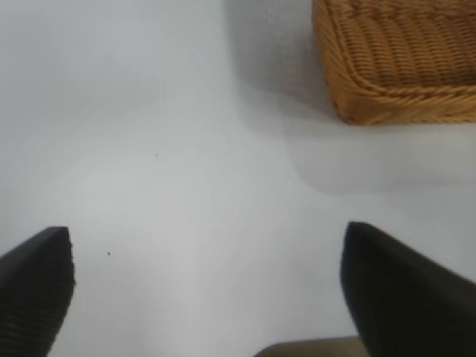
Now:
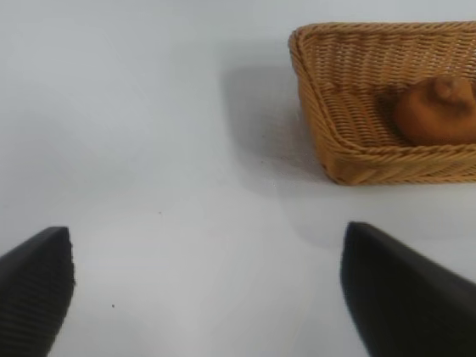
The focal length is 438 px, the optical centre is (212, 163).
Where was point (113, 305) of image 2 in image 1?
[109, 253]
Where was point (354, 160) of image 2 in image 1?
[371, 103]
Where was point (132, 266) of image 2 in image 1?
[128, 211]
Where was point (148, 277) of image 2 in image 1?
[145, 223]
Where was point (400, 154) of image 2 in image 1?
[423, 96]
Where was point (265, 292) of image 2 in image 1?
[266, 240]
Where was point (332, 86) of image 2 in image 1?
[349, 8]
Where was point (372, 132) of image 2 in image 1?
[391, 65]
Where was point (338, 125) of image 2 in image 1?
[353, 56]
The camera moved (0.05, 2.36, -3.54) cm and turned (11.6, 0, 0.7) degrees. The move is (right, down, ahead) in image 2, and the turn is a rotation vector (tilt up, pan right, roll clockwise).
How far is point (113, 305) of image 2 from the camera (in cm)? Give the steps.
Match in image 1: (109, 253)
Lens distortion: small
Corrected for the turn = (109, 253) rotated by (-11.6, 0, -0.7) degrees = (104, 352)
Disparity in y = 352 - 305 = 47 px
Pixels from centre = 352 - 163 = 189 px
Depth = (focal length * move down - pixels from centre * move ahead) / disparity = (438 * 2.36 - 189 * (-3.54)) / 47 = (1033.68 - (-669.06)) / 47 = 1702.74 / 47 = 36.2 cm
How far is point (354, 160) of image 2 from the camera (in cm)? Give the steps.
Match in image 1: (371, 103)
Lens distortion: small
Corrected for the turn = (371, 103) rotated by (-11.6, 0, -0.7) degrees = (370, 190)
Disparity in y = 190 - 160 = 30 px
Pixels from centre = 190 - 163 = 27 px
Depth = (focal length * move down - pixels from centre * move ahead) / disparity = (438 * 2.36 - 27 * (-3.54)) / 30 = (1033.68 - (-95.58)) / 30 = 1129.26 / 30 = 37.6 cm
